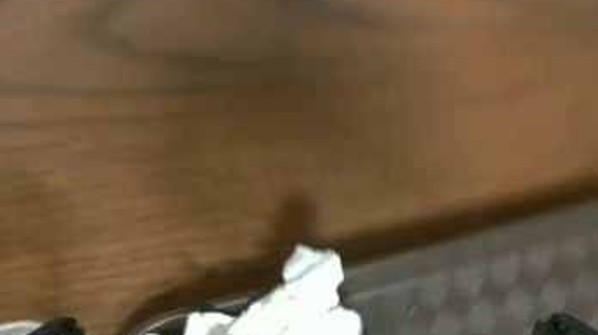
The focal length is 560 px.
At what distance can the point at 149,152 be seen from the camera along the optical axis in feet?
0.897

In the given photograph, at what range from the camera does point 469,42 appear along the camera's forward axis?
293mm

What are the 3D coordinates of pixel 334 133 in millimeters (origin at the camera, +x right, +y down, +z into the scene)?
(18, -17, 278)

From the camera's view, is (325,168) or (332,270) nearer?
(332,270)

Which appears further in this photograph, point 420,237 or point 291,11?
point 291,11

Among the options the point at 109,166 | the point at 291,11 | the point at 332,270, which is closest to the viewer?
the point at 332,270

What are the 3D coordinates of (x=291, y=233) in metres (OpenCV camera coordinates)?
(-0.004, 0.031, 0.265)

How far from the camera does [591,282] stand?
0.261 meters

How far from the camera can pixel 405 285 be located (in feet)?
0.841

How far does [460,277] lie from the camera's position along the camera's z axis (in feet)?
0.851

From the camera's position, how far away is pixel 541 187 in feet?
0.898

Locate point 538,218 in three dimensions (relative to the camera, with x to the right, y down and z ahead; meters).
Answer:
(0.115, 0.024, 0.268)

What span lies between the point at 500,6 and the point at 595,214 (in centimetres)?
11.9

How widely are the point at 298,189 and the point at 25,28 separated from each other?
0.164 meters

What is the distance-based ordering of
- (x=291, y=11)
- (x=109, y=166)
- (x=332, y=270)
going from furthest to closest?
(x=291, y=11)
(x=109, y=166)
(x=332, y=270)

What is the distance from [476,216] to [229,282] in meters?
0.121

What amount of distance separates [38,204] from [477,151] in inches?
8.40

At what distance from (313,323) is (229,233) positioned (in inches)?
2.28

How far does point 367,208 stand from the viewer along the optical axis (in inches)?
10.58

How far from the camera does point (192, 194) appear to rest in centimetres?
26.9

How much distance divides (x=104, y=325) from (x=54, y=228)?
0.168 ft

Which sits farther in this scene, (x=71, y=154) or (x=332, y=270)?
(x=71, y=154)

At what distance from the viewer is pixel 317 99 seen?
28.3 cm
